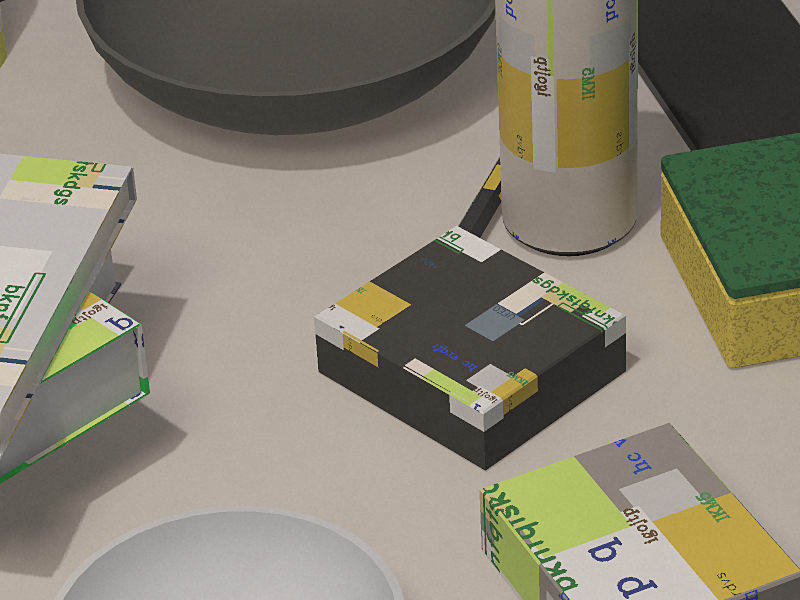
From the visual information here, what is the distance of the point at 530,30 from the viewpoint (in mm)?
1089

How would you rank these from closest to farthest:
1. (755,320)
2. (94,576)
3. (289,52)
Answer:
(94,576) → (755,320) → (289,52)

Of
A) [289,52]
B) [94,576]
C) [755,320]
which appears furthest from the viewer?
[289,52]

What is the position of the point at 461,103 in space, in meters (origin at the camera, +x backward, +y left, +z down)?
(-1.240, -0.026, -0.082)

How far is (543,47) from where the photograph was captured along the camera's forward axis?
1.091m

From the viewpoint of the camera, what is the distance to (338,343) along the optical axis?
108.0cm

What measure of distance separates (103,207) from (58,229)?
0.063ft

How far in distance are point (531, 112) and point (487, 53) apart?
6.46 inches

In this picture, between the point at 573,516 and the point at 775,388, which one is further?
the point at 775,388

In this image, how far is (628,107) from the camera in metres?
1.119

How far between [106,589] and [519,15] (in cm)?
26.6

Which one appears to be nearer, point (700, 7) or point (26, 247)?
point (26, 247)

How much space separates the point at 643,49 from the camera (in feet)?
4.107

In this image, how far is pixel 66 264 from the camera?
1023 millimetres

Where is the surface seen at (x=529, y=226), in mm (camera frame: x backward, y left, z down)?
(-1144, -50, -28)

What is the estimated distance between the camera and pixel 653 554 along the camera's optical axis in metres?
0.969

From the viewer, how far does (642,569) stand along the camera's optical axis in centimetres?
96.4

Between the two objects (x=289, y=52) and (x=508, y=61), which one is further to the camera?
(x=289, y=52)

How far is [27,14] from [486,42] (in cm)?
20.6

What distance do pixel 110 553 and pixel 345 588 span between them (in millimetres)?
79

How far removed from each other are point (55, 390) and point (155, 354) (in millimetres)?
110

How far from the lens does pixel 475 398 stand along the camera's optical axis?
1040mm

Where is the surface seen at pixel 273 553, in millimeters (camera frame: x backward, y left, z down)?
(-998, 43, 85)
